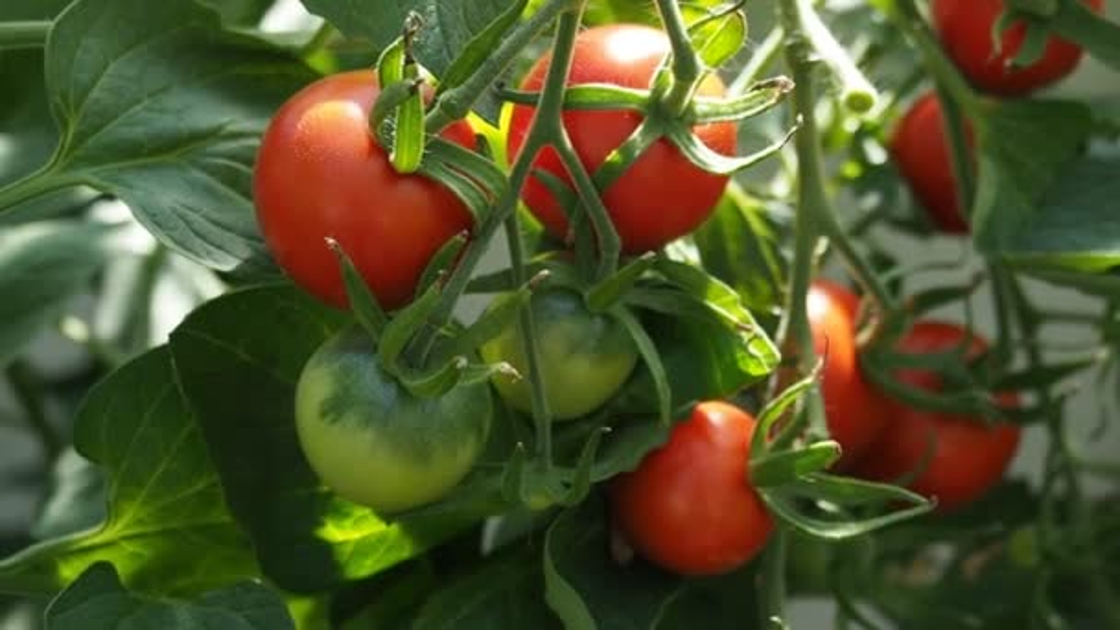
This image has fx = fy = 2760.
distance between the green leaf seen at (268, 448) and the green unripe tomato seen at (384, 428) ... 108 millimeters
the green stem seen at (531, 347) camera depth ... 748 millimeters
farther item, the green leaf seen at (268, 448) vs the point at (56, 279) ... The point at (56, 279)
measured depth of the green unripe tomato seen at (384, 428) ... 734 millimeters
